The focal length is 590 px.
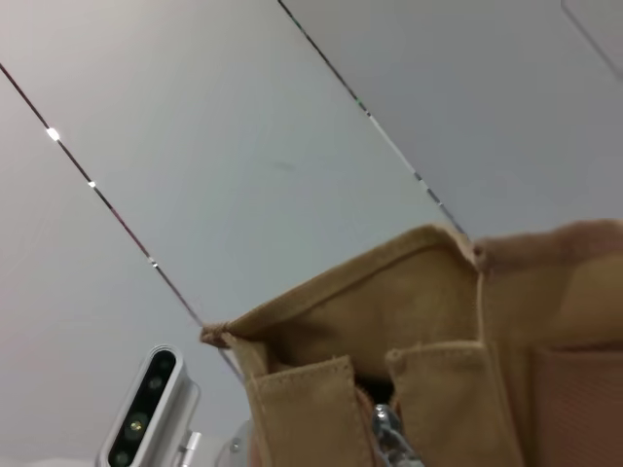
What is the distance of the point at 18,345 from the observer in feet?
2.40

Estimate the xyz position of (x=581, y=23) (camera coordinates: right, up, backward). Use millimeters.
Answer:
(269, 216, -609)

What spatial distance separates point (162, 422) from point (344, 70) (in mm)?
698

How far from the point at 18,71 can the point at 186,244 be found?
324 mm

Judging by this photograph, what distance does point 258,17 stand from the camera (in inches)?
36.55

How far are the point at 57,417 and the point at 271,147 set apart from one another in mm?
462

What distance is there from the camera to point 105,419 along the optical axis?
74.0 cm

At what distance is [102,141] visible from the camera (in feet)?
2.69

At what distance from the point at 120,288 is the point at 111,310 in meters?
0.03

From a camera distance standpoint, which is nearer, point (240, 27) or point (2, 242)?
point (2, 242)

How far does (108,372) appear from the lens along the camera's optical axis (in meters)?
0.75

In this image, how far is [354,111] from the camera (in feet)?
3.08

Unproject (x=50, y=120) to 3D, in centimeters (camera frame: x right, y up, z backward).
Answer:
(-36.2, 15.6, -80.5)

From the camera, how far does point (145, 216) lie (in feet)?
2.67

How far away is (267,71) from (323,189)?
0.20m

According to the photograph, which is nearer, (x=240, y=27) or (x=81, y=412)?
(x=81, y=412)

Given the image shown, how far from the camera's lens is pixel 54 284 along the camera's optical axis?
759 millimetres

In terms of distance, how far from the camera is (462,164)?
86.4 cm

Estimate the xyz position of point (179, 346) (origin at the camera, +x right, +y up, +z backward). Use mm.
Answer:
(-184, -149, -786)

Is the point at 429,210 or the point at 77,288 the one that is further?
the point at 429,210

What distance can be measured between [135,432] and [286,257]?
0.53 m
